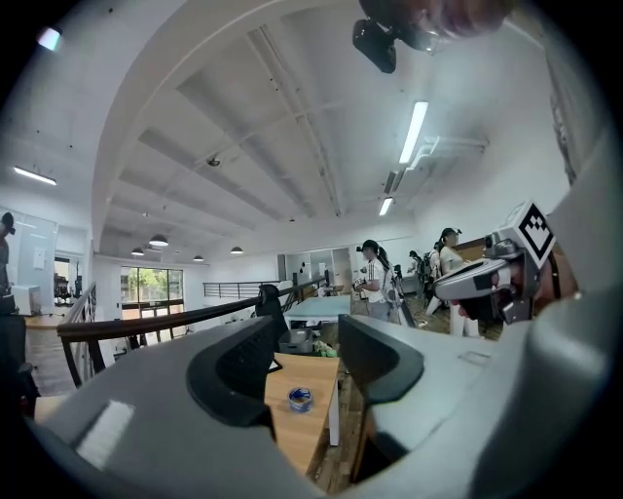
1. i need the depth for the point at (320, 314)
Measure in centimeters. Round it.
approx. 162 cm
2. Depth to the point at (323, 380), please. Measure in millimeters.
approx. 513 mm
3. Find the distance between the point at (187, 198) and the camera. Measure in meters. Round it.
approx. 3.75 m
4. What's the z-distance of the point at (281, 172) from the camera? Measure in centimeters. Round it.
approx. 346 cm
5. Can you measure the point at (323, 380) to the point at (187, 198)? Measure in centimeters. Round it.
approx. 550 cm
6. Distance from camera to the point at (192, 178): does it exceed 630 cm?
no
